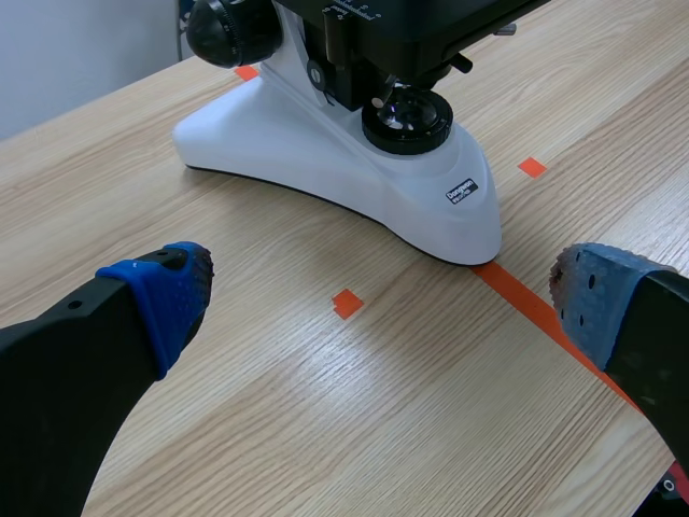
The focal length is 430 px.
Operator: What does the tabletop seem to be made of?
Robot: It seems to be made of wood or a wood-grain laminate.
Operator: Give the depth of pixel column 113, row 276 relative to the camera. Round it.
Robot: 0.09 meters
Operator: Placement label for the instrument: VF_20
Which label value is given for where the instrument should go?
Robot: VF_20
Operator: How far away from the viewer does the microscope @ column 356, row 162 sit? Round it.
Robot: 0.31 meters
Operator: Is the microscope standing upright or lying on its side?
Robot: It is standing upright on its base.
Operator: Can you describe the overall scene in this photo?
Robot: A microscope with a white base and black parts stands on a pale wood-grain table marked with small orange-red patches and a long strip of the same colour. Two dark gripper fingers with blue tips reach in from the left and right edges.
